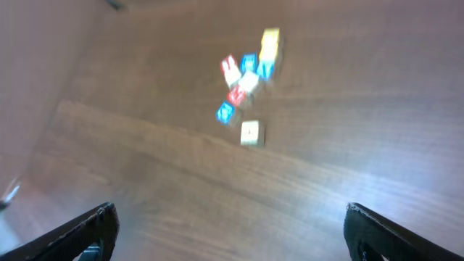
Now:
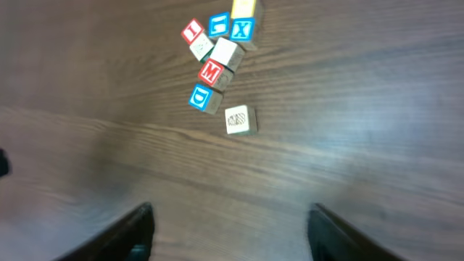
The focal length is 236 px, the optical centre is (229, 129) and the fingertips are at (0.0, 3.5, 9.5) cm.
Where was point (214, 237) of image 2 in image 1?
[215, 223]
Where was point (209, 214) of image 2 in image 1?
[215, 203]
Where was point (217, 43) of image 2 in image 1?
[245, 75]
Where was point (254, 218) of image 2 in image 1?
[250, 211]
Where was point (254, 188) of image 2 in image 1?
[254, 187]
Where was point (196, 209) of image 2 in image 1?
[205, 199]
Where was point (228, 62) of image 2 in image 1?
[250, 90]
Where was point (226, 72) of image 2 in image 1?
[247, 97]
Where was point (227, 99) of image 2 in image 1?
[245, 117]
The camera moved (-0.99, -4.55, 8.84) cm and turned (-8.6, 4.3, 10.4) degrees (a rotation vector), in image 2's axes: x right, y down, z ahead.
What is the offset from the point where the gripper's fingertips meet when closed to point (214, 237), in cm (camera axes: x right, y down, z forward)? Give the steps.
In image 1: (215, 223)
Lens distortion: small
With the camera's turn undone = (215, 223) rotated by (8.6, -4.3, -10.4) degrees = (212, 187)
Parallax in y = 187 − 237 = -50 px
Pixels from centre = 187 − 129 = 58 px
Depth = (focal length × move down − pixels from centre × move ahead) / parallax = (236 × (-4.55) − 58 × 8.84) / (-50) = (-1073.8 − 512.72) / (-50) = -1586.52 / (-50) = 31.7 cm
Right of the camera = (x − centre x) × depth / focal length = (214 − 229) × 31.7 / 236 = -2.0 cm
Down from the camera = (y − centre y) × depth / focal length = (237 − 129) × 31.7 / 236 = 14.5 cm
Offset = (right, down, depth) − fingertips = (-2.0, 14.5, 31.7) − (0.0, 3.5, 9.5) = (-2.0, 11.0, 22.2) cm
If I closed now, would that point be between the fingertips? no
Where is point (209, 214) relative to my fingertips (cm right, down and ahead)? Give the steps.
In image 1: (215, 203)
Lens distortion: small
With the camera's turn undone = (215, 203) rotated by (8.6, -4.3, -10.4) degrees = (208, 169)
Parallax in y = 169 − 214 = -45 px
Pixels from centre = 169 − 129 = 40 px
Depth = (focal length × move down − pixels from centre × move ahead) / parallax = (236 × (-4.55) − 40 × 8.84) / (-45) = (-1073.8 − 353.6) / (-45) = -1427.4 / (-45) = 31.7 cm
Right of the camera = (x − centre x) × depth / focal length = (209 − 229) × 31.7 / 236 = -2.7 cm
Down from the camera = (y − centre y) × depth / focal length = (214 − 129) × 31.7 / 236 = 11.4 cm
Offset = (right, down, depth) − fingertips = (-2.7, 11.4, 31.7) − (0.0, 3.5, 9.5) = (-2.7, 7.9, 22.2) cm
If I closed now, would that point be between the fingertips? no
